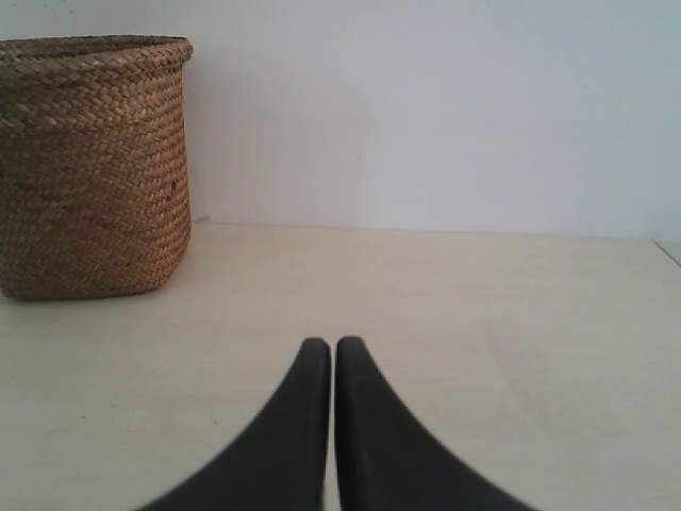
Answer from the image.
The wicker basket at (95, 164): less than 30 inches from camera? Yep
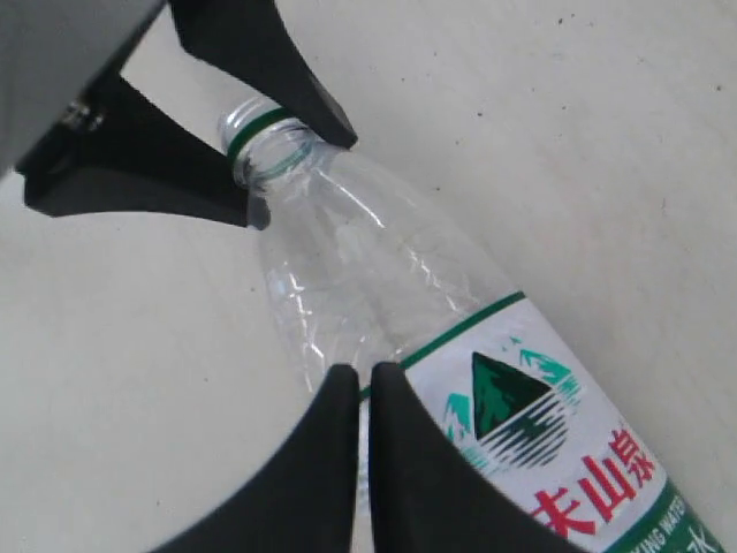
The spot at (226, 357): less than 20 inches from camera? Yep
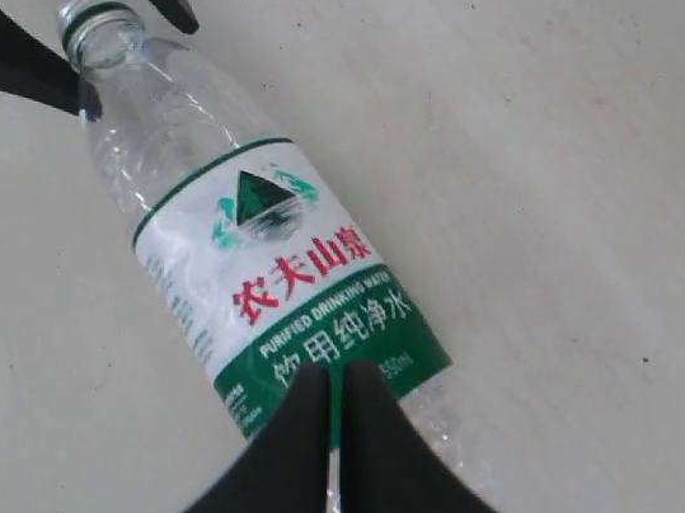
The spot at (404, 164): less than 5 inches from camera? Nope
